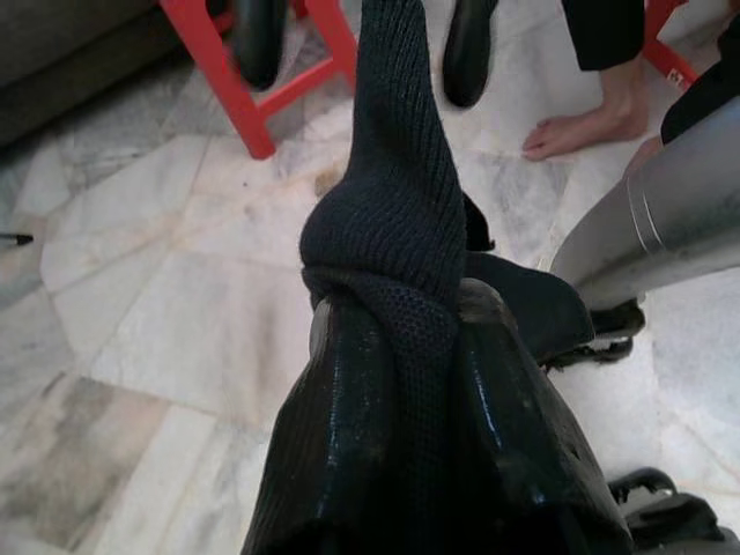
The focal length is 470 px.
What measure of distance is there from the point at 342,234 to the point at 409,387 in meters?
0.030

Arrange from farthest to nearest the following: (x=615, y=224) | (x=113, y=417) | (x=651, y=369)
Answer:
1. (x=113, y=417)
2. (x=651, y=369)
3. (x=615, y=224)

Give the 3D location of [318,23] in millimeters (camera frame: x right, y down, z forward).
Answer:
(-110, -498, 919)

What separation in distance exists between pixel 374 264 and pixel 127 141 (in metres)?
1.297

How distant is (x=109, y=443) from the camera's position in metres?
0.913

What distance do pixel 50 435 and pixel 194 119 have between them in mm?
766

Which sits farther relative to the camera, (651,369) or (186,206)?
(186,206)

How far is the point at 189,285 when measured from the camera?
988mm

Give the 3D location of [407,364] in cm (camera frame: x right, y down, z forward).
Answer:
(0.5, 1.3, 6.7)

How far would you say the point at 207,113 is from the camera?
3.734 feet

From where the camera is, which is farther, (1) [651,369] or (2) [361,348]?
(1) [651,369]

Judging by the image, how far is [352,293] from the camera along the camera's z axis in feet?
0.257

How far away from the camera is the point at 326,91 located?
1.083m

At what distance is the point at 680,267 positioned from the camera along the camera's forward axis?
31.2 centimetres

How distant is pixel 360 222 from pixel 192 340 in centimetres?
94.8

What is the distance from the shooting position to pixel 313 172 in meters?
1.015

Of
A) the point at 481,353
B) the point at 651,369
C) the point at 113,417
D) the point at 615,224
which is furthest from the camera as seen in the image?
the point at 113,417

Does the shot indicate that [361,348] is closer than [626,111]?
Yes

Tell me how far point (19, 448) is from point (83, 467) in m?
0.167

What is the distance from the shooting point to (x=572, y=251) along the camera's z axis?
38.9 centimetres

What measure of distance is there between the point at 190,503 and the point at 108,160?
2.746 feet

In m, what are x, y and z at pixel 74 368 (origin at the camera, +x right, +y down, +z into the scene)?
(-0.634, 0.194, 0.984)

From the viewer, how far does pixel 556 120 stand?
3.028ft
